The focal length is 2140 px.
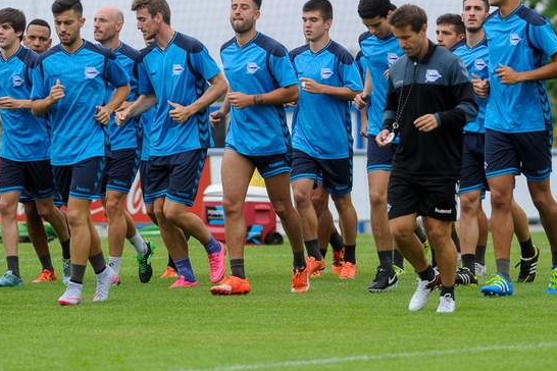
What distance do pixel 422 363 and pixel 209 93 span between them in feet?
23.0

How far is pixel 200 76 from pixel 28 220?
3688 millimetres

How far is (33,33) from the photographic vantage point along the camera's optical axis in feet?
71.8

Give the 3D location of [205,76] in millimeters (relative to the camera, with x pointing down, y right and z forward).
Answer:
(-927, -623, 18272)

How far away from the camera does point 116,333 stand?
13.6 metres

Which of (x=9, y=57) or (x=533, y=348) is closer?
(x=533, y=348)

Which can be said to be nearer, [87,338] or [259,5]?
[87,338]

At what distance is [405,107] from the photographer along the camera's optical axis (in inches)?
594

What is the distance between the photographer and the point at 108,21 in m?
20.2

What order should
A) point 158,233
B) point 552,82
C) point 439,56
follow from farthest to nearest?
point 552,82
point 158,233
point 439,56

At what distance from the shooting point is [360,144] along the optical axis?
4034cm

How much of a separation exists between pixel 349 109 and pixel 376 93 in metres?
0.74

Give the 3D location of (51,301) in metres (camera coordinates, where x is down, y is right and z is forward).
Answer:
(0.94, -1.85, 17.45)

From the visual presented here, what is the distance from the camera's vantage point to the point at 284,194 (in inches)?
720

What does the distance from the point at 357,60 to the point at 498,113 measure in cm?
460

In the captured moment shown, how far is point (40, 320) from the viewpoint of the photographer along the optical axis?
589 inches

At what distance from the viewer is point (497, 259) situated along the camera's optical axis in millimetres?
17337

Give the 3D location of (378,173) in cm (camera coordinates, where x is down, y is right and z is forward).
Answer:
(-11, 91, 1944)

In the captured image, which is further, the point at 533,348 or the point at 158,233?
the point at 158,233

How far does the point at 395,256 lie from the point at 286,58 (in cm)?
378

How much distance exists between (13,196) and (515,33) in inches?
227

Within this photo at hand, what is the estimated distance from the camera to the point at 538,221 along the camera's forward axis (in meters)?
42.4

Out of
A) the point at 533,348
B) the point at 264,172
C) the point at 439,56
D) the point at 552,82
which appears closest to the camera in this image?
the point at 533,348
